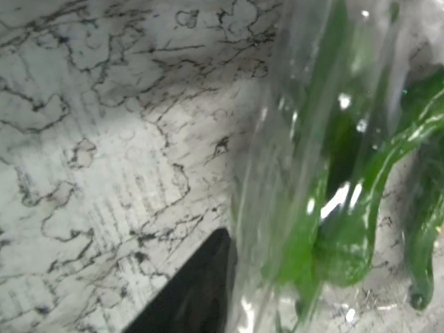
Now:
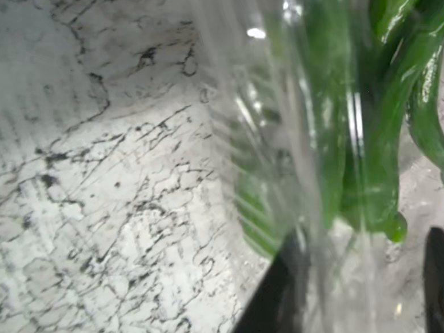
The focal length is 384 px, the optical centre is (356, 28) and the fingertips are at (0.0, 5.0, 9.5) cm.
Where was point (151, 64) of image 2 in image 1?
[225, 152]
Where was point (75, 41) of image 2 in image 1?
[160, 137]
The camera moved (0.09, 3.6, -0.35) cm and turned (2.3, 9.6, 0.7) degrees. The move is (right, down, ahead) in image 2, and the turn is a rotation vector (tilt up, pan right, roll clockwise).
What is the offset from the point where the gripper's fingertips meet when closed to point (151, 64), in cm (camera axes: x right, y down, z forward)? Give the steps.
Match in image 1: (225, 152)
Lens distortion: small
Without the rotation = (225, 152) rotated by (-2.3, -9.6, -0.7) degrees = (147, 182)
Parallax in y = 182 - 64 = 118 px
Pixels from centre = 182 - 28 = 154 px
Depth = (focal length × move down - pixels from centre × move ahead) / parallax = (384 × 3.6 - 154 × (-0.35)) / 118 = (1382.4 - (-53.9)) / 118 = 1436.3 / 118 = 12.2 cm
Right of the camera = (x - centre x) × depth / focal length = (151 - 356) × 12.2 / 384 = -6.5 cm
Down from the camera = (y - centre y) × depth / focal length = (64 - 28) × 12.2 / 384 = 1.1 cm
Offset = (right, down, depth) - fingertips = (-6.5, 1.1, 12.2) - (0.0, 5.0, 9.5) = (-6.5, -3.9, 2.7) cm
If I closed now, would that point be between the fingertips? no
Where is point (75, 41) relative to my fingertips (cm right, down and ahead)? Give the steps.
Match in image 1: (160, 137)
Lens distortion: small
Without the rotation = (160, 137) rotated by (-2.3, -9.6, -0.7) degrees = (69, 170)
Parallax in y = 170 - 41 = 129 px
Pixels from centre = 170 - 28 = 142 px
Depth = (focal length × move down - pixels from centre × move ahead) / parallax = (384 × 3.6 - 142 × (-0.35)) / 129 = (1382.4 - (-49.7)) / 129 = 1432.1 / 129 = 11.1 cm
Right of the camera = (x - centre x) × depth / focal length = (75 - 356) × 11.1 / 384 = -8.1 cm
Down from the camera = (y - centre y) × depth / focal length = (41 - 28) × 11.1 / 384 = 0.4 cm
Offset = (right, down, depth) - fingertips = (-8.1, 0.4, 11.1) - (0.0, 5.0, 9.5) = (-8.1, -4.6, 1.6) cm
If I closed now, would that point be between the fingertips? no
